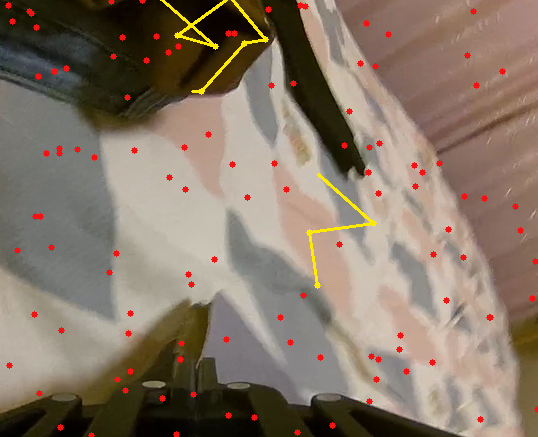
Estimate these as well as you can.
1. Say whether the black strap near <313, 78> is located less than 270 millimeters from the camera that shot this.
No.
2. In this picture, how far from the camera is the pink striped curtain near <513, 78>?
It's about 1570 millimeters away.
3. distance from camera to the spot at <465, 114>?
The depth is 1731 millimeters.
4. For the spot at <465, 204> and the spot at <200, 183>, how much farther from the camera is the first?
About 1675 millimeters further away.
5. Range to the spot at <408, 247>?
The spot at <408, 247> sits about 740 millimeters away.
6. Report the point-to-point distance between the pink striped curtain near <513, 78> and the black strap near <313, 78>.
approx 1560 millimeters
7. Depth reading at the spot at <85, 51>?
Roughly 176 millimeters from the viewpoint.
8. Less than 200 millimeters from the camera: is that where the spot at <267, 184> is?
No.
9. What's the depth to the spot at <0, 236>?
I'd say 149 millimeters.
